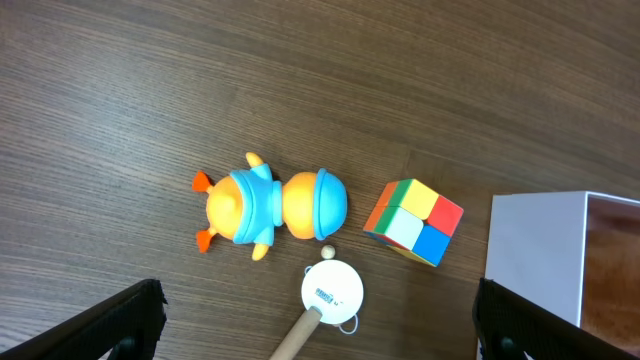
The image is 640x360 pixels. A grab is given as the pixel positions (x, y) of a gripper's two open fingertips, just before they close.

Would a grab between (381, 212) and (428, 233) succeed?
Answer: No

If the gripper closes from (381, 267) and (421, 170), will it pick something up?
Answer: Yes

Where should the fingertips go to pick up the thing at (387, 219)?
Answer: [[383, 262], [426, 180]]

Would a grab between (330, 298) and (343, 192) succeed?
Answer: No

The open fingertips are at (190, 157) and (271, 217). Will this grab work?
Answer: No

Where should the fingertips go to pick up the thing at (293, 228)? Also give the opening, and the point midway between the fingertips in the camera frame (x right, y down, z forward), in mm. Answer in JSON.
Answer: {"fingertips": [[286, 260], [297, 150]], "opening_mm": 86, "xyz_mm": [-22, 19, 254]}

